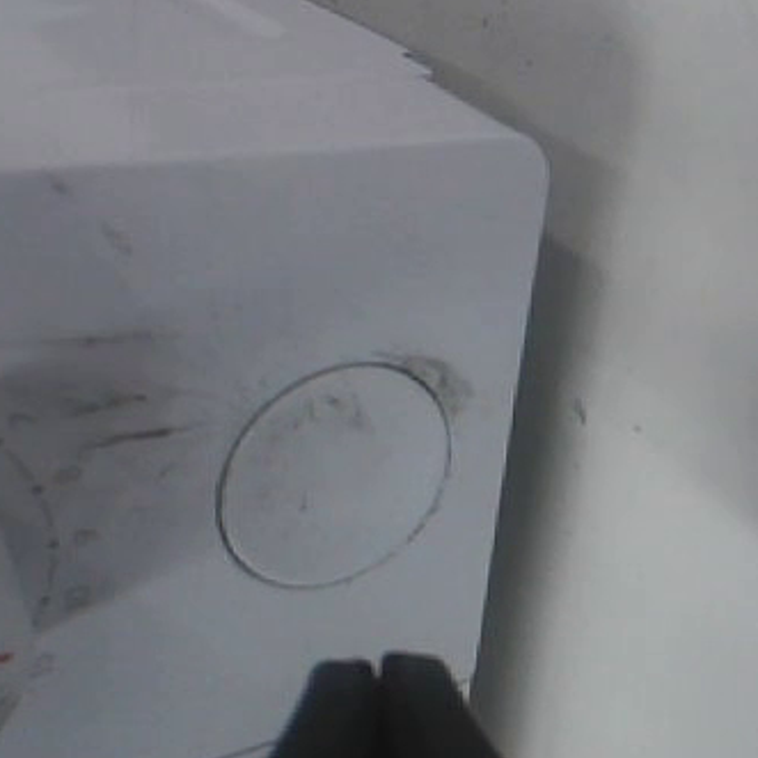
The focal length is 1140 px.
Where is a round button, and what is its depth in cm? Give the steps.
Location: (335, 472)
Opposite edges: (235, 557), (434, 395)
Apparent span = √((434 - 235)² + (557 - 395)²) = 257 px
Real span ≈ 3.5 cm
Depth = focal length × real span / apparent span = 1140 × 3.5 / 257 = 15.5 cm
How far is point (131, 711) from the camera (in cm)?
15.9
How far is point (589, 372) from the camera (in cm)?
17.8
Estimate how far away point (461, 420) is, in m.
0.162
